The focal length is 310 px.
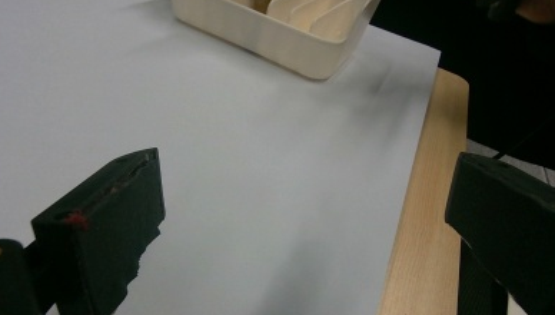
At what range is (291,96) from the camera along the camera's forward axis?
31.2 cm

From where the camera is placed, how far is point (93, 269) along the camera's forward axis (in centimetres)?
6.1

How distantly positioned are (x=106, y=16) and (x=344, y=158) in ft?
1.03

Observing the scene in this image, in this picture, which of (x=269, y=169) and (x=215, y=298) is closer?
(x=215, y=298)

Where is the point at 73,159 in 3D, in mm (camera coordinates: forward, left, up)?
(201, 133, -1)

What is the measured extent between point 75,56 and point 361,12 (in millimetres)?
271

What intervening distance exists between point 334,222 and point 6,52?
1.020 ft

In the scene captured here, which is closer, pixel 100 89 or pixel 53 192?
pixel 53 192

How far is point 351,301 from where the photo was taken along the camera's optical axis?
173mm

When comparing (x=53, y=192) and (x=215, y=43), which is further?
(x=215, y=43)

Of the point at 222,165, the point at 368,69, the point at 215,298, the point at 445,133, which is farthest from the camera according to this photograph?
the point at 368,69

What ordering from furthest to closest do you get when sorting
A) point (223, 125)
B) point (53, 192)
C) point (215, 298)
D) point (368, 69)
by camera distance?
point (368, 69) > point (223, 125) > point (53, 192) > point (215, 298)

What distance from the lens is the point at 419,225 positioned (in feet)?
0.80

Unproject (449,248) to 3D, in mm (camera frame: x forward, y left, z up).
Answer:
(235, -130, -69)

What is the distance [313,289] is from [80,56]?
0.29 meters

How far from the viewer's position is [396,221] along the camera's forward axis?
22.2 centimetres

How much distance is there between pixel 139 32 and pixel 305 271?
0.31 meters

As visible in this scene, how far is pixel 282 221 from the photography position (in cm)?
20.2

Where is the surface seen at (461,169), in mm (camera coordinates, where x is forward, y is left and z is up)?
(82, -49, -3)

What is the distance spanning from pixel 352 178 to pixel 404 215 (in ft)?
0.17

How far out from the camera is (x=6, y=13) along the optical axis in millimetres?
312

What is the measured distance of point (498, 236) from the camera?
7.2 cm

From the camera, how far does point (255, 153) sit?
0.24 m
